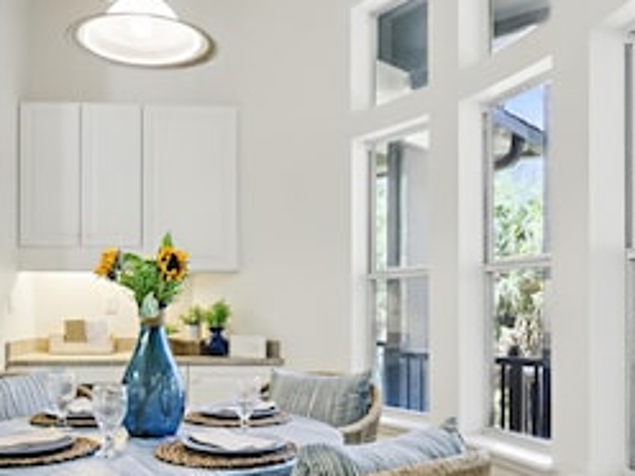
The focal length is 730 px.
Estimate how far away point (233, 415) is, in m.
2.426
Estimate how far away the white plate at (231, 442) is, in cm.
191.9
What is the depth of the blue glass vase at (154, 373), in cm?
217.0
